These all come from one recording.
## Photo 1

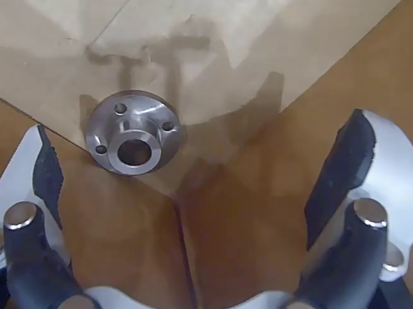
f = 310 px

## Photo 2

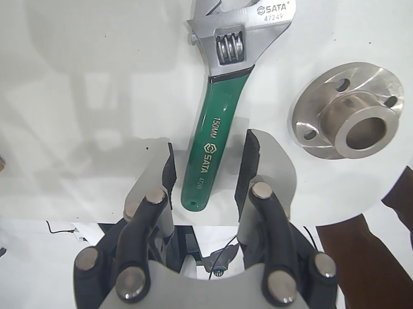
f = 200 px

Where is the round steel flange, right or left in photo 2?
right
